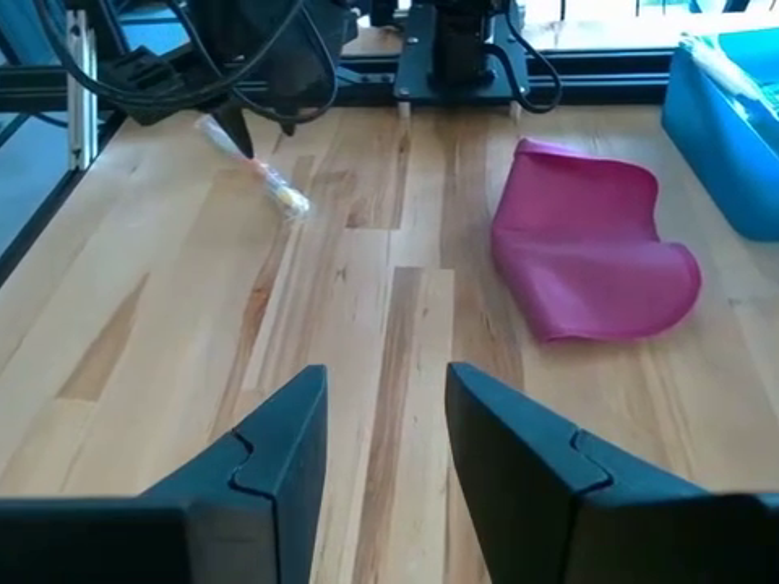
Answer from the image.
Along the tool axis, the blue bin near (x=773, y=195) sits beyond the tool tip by 247 millimeters.
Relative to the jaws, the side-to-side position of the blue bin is 269 millimeters to the right.
